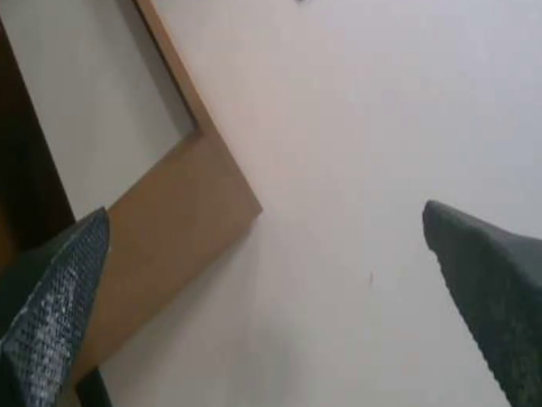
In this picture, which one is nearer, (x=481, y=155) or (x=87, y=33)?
(x=87, y=33)

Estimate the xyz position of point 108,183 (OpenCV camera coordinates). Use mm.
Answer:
(-171, -16, 384)

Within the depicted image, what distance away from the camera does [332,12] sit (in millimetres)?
738

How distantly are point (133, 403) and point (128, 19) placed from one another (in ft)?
1.686

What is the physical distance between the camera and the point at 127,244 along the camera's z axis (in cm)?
43.5

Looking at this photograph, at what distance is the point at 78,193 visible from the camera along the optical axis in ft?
1.269

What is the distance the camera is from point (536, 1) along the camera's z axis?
2.291 ft

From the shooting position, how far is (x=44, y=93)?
41.4 centimetres

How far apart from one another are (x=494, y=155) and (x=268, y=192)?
38.1 cm

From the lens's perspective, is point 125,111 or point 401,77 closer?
point 125,111

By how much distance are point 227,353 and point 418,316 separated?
324mm

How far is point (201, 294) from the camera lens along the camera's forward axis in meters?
0.688

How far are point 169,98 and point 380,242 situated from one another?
1.381ft

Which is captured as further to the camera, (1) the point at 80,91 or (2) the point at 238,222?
(2) the point at 238,222

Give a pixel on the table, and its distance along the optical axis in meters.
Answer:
[187, 217], 0.488 meters

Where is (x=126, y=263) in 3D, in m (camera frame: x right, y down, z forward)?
(-0.186, 0.058, 0.472)

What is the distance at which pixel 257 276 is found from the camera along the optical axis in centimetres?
68.0

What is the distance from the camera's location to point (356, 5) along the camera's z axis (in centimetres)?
73.5
